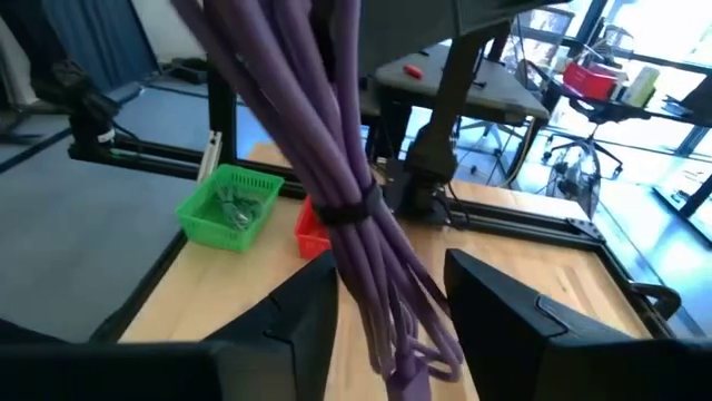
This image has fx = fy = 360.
(1) depth from camera for pixel (676, 72)
Solution: 3.21 m.
(2) What's the camera depth reading for pixel (629, 191)?
Solution: 3.06 m.
(3) distance camera pixel (185, 43)
Solution: 3.14 m.
(4) Estimate the distance from the camera to pixel (23, 254).
Solution: 1.44 m.
